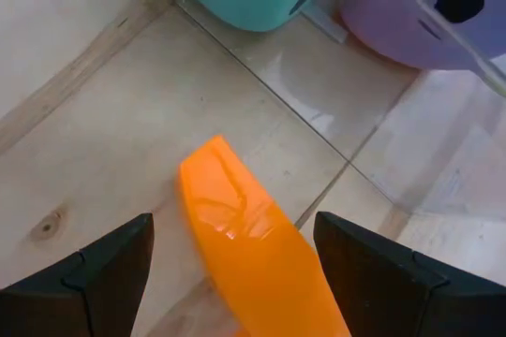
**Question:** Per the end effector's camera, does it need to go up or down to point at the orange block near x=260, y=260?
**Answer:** down

